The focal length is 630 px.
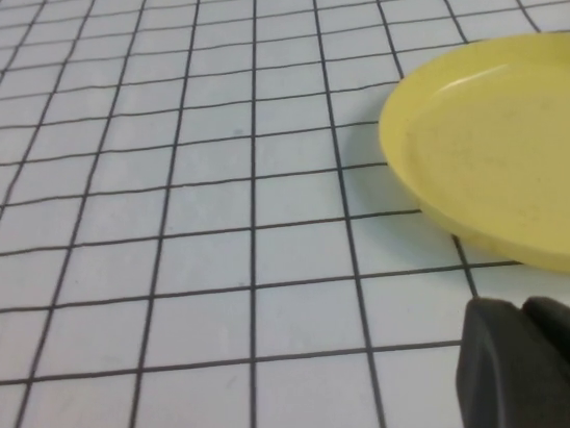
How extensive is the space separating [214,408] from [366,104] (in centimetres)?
21.7

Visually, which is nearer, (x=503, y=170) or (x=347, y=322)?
(x=347, y=322)

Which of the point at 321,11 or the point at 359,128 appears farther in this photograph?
the point at 321,11

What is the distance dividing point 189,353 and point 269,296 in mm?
44

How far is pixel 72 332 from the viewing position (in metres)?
0.288

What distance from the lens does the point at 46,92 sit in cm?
45.4

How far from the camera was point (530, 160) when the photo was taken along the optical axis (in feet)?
1.080

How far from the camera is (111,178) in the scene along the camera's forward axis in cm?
36.9

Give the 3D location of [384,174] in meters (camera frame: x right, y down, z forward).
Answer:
(0.054, -0.021, 0.340)

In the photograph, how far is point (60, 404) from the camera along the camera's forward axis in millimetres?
261

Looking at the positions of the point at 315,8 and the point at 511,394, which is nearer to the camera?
the point at 511,394

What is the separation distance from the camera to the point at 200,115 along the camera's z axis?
407 mm

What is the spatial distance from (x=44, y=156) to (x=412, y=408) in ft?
0.906

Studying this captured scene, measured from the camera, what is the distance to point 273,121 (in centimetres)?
39.2

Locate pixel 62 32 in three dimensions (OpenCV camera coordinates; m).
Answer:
(-0.186, -0.152, 0.525)

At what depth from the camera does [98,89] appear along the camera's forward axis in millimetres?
448

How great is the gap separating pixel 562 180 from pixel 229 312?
0.577ft
